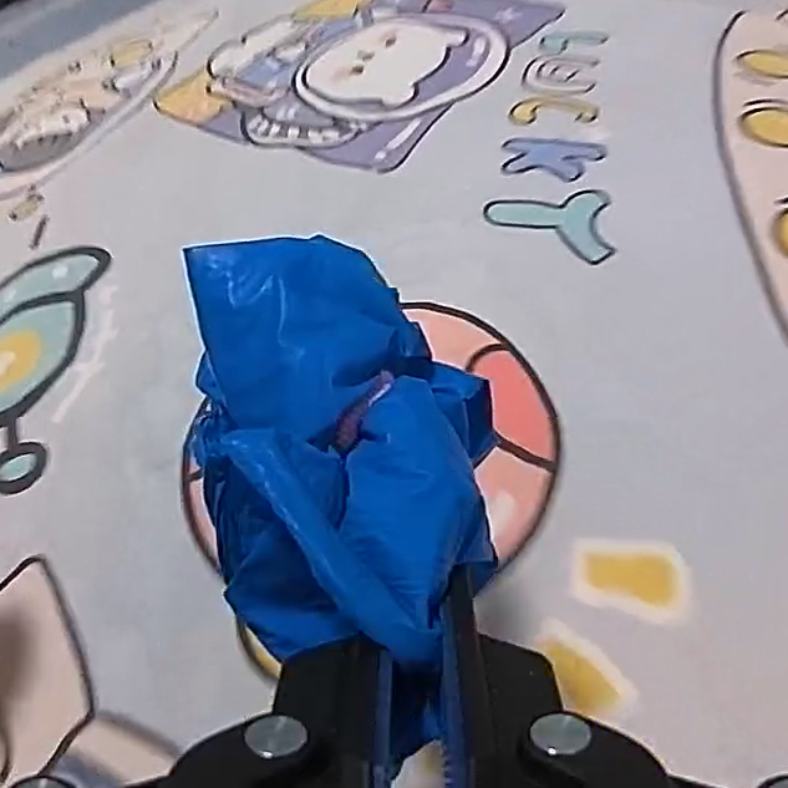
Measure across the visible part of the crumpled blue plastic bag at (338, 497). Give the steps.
Actual size ≈ 4.4 cm
Edge pixels: (202, 499), (482, 496)
Size in pixels = sqrt((482 - 202)^2 + (499 - 496)^2) = 280 px
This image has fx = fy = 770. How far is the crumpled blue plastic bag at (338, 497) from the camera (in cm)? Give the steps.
Distance = focal length * actual size / size in pixels = 770 * 4.4 / 280 = 12.1 cm
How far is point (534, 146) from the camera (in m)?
0.41
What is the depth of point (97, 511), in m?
0.29
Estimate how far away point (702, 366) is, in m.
0.28
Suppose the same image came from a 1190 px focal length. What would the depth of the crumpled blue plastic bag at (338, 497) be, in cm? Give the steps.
Distance = focal length * actual size / size in pixels = 1190 * 4.4 / 280 = 18.7 cm
